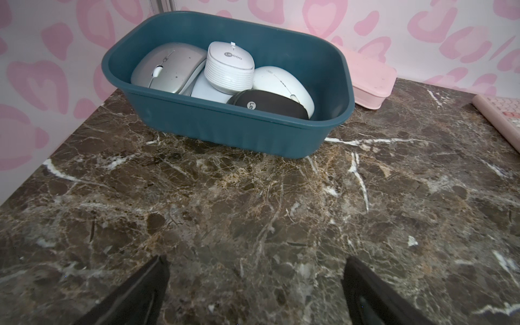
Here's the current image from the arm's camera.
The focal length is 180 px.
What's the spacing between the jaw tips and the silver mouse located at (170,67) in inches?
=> approx. 7.8 inches
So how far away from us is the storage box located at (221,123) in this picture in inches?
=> approx. 6.7 inches
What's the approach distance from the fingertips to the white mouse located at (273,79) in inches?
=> approx. 7.7 inches
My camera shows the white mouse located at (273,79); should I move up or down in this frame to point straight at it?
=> up
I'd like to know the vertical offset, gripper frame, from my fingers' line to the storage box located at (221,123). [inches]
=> up by 1.6 inches
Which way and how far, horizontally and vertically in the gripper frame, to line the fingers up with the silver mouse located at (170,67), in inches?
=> left by 3.5 inches, then up by 3.3 inches
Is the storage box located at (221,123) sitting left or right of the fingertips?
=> left
